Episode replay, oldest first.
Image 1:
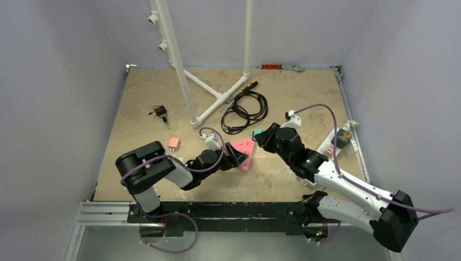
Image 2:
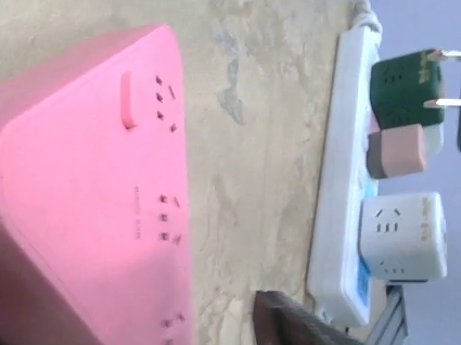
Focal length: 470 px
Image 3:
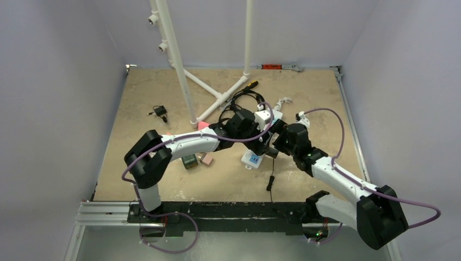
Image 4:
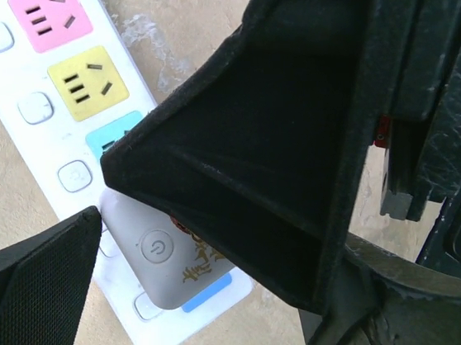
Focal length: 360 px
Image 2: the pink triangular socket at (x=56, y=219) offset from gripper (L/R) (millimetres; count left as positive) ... +15
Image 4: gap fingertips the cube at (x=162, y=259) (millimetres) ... 25
